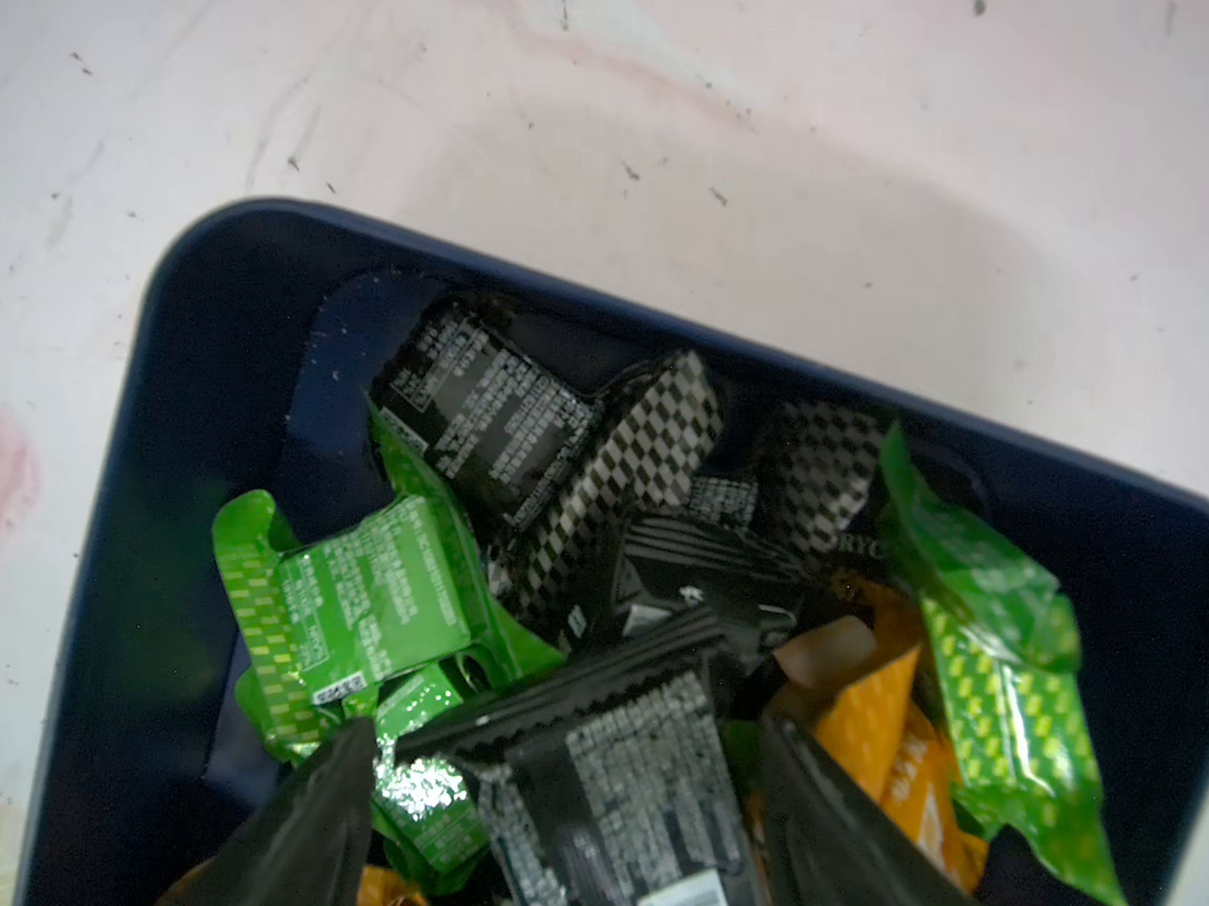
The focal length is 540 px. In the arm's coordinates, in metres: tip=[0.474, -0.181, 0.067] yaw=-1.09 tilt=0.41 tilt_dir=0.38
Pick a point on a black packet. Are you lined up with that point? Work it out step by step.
Black packet: pixel (607, 799)
Where the gripper would land: (567, 748)
Offset right in the picture: about 0.006 m
Offset up in the picture: about -0.003 m
Picture right, in the arm's axes = (cos(yaw), sin(yaw)) = (cos(-1.09), sin(-1.09)) = (0.462, -0.887)
Picture up, in the arm's axes = (-sin(yaw), cos(yaw)) = (0.887, 0.462)
Move = offset right * picture right + offset up * picture up = 0.006 * (0.462, -0.887) + (-0.003) * (0.887, 0.462) = (0.000, -0.007) m
Target = tip + move = (0.474, -0.181) + (0.000, -0.007) = (0.474, -0.188) m
Length of the move = sqrt(0.000^2 + (-0.007)^2) = 0.007 m
Lined up (within 0.02 m)? 0.007 < 0.02, so yes
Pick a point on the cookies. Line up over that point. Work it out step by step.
Cookies: pixel (548, 481)
Where the gripper would land: (567, 748)
Offset right in the picture: about -0.002 m
Offset up in the picture: about 0.041 m
Picture right, in the arm's axes = (cos(yaw), sin(yaw)) = (cos(-1.09), sin(-1.09)) = (0.462, -0.887)
Picture up, in the arm's axes = (-sin(yaw), cos(yaw)) = (0.887, 0.462)
Move = offset right * picture right + offset up * picture up = -0.002 * (0.462, -0.887) + 0.041 * (0.887, 0.462) = (0.035, 0.021) m
Target = tip + move = (0.474, -0.181) + (0.035, 0.021) = (0.509, -0.160) m
Length of the move = sqrt(0.035^2 + 0.021^2) = 0.041 m
Lined up already (within 0.02 m)? 0.041 >= 0.02, so no
